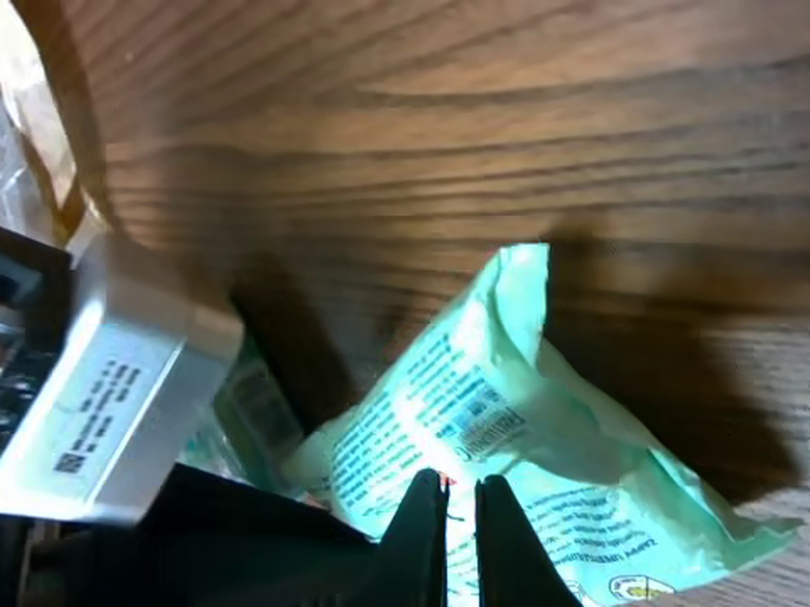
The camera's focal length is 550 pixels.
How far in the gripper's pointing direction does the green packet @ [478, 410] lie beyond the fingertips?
1.2 centimetres
